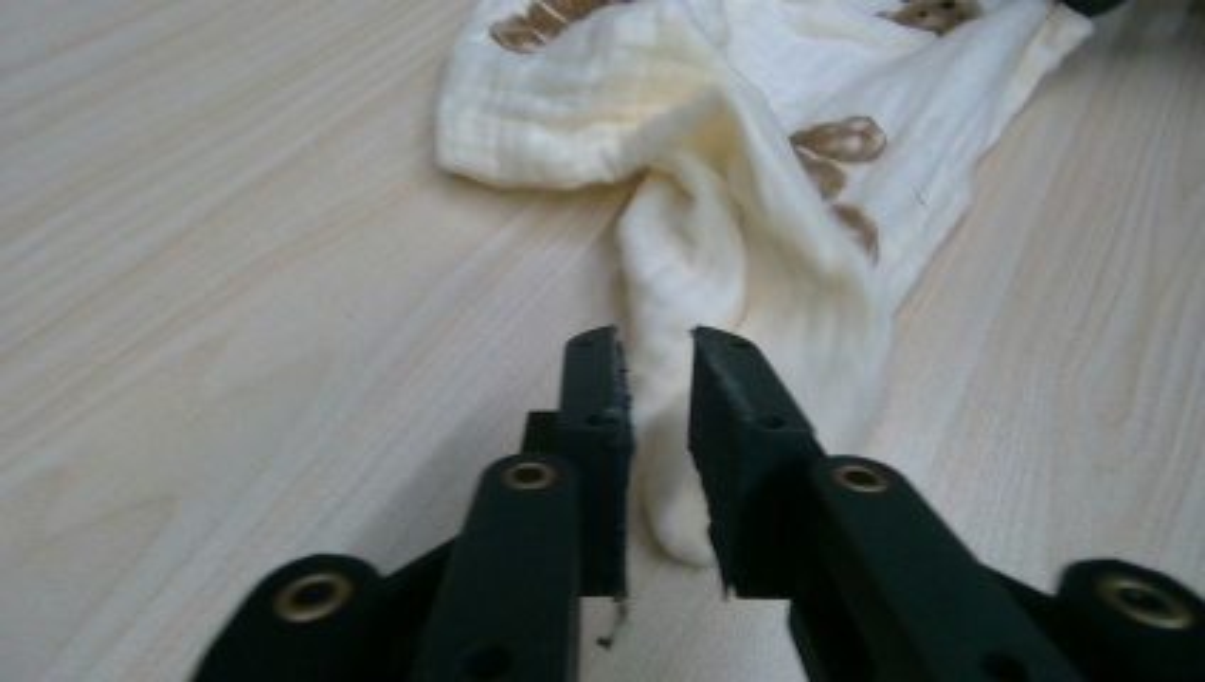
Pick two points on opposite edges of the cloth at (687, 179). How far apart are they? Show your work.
True size ~ 14.8 cm
Endpoints: (455, 49), (901, 299)
Size in the image = sqrt((901 - 455)**2 + (299 - 49)**2) = 511 px
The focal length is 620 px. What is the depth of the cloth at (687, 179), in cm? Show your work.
Depth = focal length * true size / size in the image = 620 * 14.8 / 511 = 18.0 cm
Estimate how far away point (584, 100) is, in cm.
16.0
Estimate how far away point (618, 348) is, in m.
0.102
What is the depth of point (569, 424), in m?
0.078
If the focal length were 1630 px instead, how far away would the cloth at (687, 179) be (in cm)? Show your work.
Depth = focal length * true size / size in the image = 1630 * 14.8 / 511 = 47.2 cm
